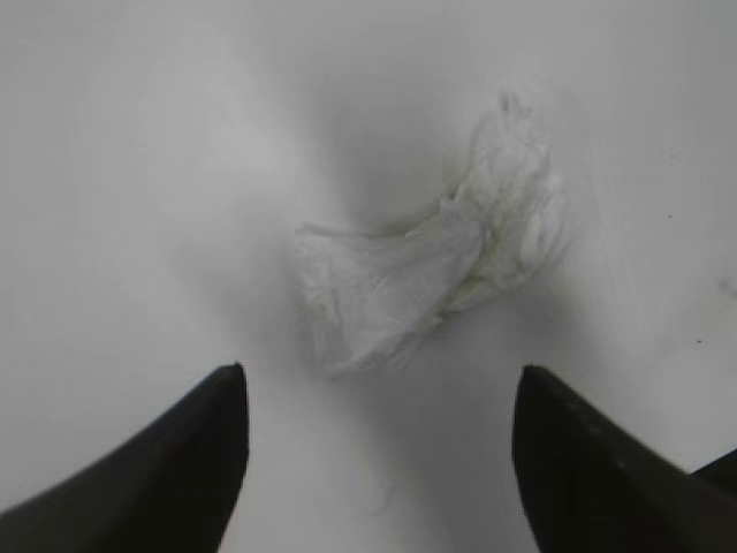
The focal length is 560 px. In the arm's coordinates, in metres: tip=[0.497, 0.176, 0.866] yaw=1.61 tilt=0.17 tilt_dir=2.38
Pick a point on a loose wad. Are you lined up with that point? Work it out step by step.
Loose wad: pixel (432, 265)
Going straight down, the gripper lands at: (351, 295)
Error right in the picture ≈ 0.028 m
Error up in the picture ≈ 0.010 m
Picture right, in the arm's axes = (cos(yaw), sin(yaw)) = (cos(1.61), sin(1.61)) = (-0.039, 0.999)
Picture up, in the arm's axes = (-sin(yaw), cos(yaw)) = (-0.999, -0.039)
Move = error right × picture right + error up × picture up = 0.028 × (-0.039, 0.999) + 0.010 × (-0.999, -0.039) = (-0.011, 0.028) m
Target = tip + move = (0.497, 0.176) + (-0.011, 0.028) = (0.486, 0.204) m
Length of the move = √((-0.011)² + 0.028²) = 0.030 m
Lined up (within 0.02 m)? 0.030 ≥ 0.02, so no
